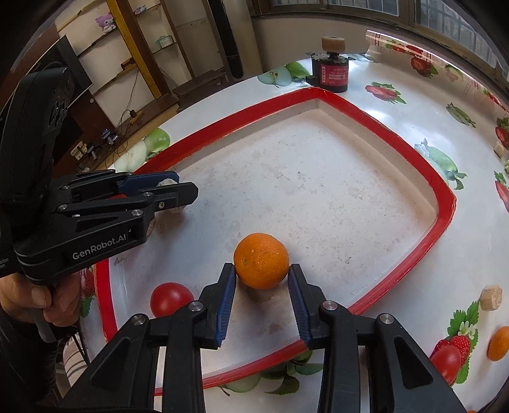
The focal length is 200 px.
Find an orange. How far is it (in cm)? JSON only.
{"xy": [261, 260], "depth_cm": 10.7}
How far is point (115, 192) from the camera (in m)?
0.134
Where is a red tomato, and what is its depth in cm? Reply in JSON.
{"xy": [170, 299], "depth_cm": 10.8}
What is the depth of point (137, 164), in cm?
22.1
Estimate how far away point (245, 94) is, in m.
0.246
